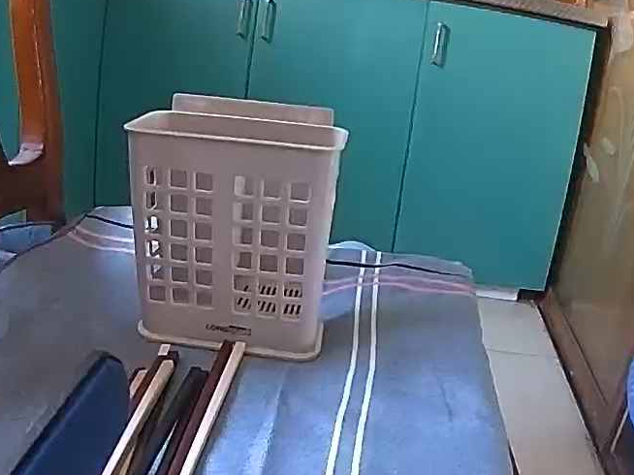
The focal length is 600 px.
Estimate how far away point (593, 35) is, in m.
1.361
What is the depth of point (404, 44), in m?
1.389
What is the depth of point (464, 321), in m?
0.451
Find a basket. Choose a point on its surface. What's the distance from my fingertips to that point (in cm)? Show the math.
Where the fingertips would meet: at (387, 347), depth ~ 12.9 cm
Basket: at (237, 223), depth ~ 37.1 cm
Forward = object depth - fingertip depth = 37.1 - 12.9 = 24.2 cm
Right of the fingertips ~ -9.4 cm
Down from the fingertips ~ -1.1 cm
Distance = sqrt(forward**2 + right**2 + down**2) = sqrt(24.2**2 + (-9.4)**2 + (-1.1)**2) = 26.0 cm
